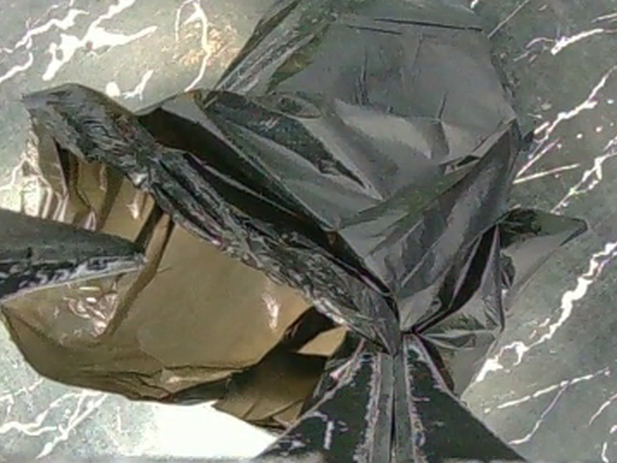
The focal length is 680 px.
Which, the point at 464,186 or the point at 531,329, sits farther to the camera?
the point at 531,329

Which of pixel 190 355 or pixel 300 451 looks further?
pixel 190 355

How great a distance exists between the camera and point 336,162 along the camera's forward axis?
0.504ft

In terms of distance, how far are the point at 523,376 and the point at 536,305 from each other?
0.040m

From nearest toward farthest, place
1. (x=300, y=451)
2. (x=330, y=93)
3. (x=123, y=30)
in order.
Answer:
1. (x=300, y=451)
2. (x=330, y=93)
3. (x=123, y=30)

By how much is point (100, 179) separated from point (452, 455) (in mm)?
132

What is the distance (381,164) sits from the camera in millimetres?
157

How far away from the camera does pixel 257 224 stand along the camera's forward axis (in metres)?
0.139

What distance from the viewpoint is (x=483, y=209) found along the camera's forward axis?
15.4 centimetres

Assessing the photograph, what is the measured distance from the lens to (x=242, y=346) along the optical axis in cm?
19.5

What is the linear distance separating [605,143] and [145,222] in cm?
24.9

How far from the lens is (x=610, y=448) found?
350mm

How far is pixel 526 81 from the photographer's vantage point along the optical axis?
1.113ft

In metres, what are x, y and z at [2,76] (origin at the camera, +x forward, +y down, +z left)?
(0.381, -0.081, 0.158)

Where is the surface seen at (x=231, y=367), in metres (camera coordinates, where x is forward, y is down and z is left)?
(0.195, 0.039, 0.021)

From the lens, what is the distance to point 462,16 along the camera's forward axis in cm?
24.4

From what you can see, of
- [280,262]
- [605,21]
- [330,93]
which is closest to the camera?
[280,262]

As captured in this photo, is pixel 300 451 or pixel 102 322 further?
pixel 102 322

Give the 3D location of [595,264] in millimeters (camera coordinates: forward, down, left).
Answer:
(342, 17, -152)

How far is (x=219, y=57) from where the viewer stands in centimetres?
36.2

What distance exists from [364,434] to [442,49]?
0.545ft

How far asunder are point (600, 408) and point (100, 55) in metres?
0.327

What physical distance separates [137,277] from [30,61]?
23.0cm
